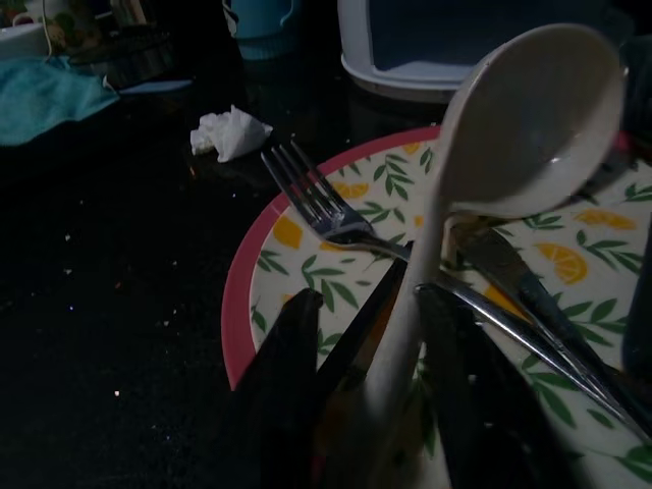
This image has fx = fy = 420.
Find the distance between the pink-rimmed plate @ (x=246, y=307) and the camera.
Options: 25.1 cm | 16.1 cm
-> 16.1 cm
Find the distance between the cream ladle @ (x=530, y=133) and the camera.
Options: 6.6 cm | 16.9 cm | 10.6 cm | 26.9 cm
-> 16.9 cm
Find the distance between the spot at (x=157, y=293) and the camera.
Options: 20.2 cm | 4.8 cm | 9.8 cm
-> 20.2 cm
